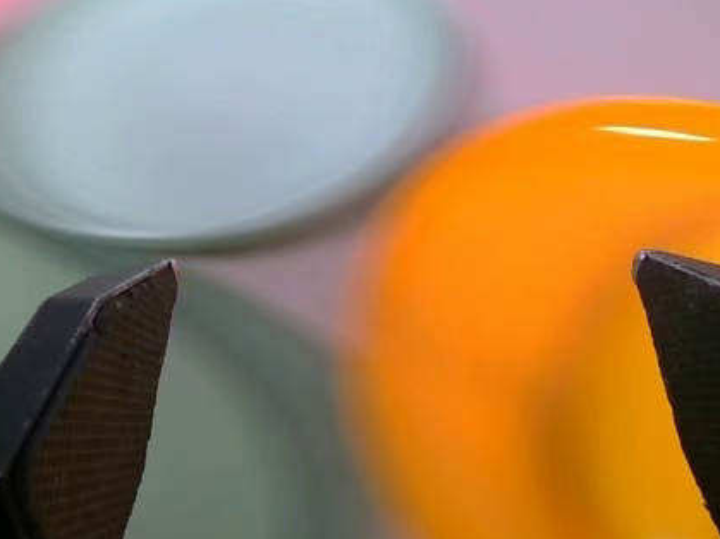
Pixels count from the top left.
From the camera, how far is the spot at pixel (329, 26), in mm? The spot at pixel (329, 26) sits about 296 millimetres away.
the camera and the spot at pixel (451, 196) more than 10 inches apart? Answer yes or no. no
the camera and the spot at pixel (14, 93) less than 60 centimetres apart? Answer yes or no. yes
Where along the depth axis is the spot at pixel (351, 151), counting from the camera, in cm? It's about 24.3 centimetres away.
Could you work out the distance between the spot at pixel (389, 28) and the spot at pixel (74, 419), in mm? It comes to 256 millimetres.
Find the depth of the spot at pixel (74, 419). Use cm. Maybe 6.6 centimetres.
